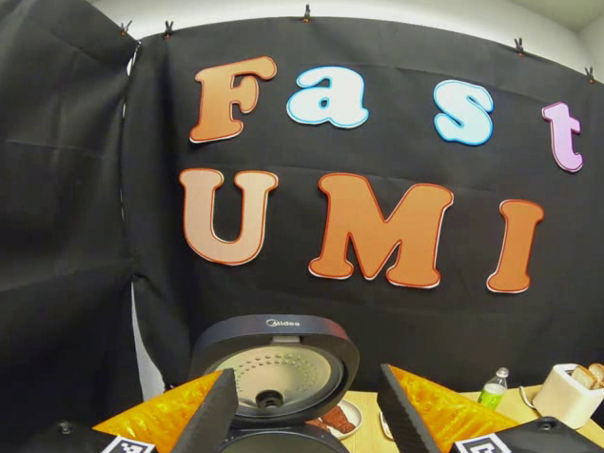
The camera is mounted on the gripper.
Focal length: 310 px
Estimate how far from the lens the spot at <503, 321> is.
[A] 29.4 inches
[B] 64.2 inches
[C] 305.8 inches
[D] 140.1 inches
[A]
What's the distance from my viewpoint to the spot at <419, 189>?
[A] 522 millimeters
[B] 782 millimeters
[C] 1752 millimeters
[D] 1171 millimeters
[B]
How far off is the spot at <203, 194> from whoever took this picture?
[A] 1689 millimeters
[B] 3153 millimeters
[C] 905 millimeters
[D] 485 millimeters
[C]
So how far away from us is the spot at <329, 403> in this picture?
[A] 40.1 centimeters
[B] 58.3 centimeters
[A]
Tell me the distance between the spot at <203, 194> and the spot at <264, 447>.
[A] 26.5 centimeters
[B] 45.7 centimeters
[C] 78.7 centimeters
[C]
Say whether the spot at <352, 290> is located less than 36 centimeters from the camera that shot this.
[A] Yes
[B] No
[B]
